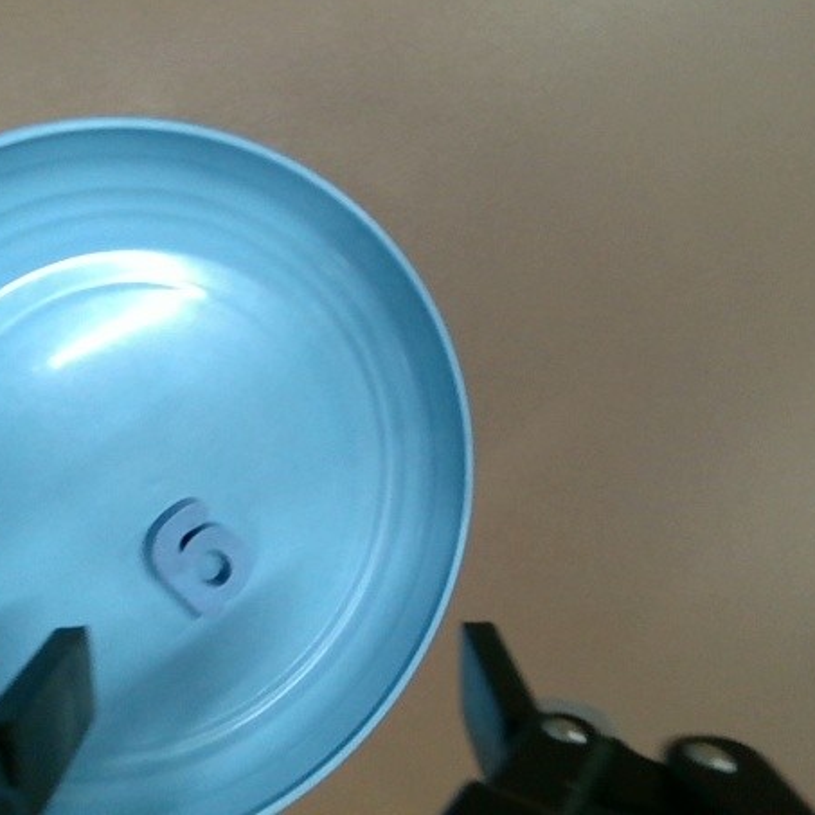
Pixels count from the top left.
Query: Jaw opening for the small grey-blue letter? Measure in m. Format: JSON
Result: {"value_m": 0.023}
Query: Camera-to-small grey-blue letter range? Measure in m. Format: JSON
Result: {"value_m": 0.201}
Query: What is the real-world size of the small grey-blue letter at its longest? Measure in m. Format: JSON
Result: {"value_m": 0.033}
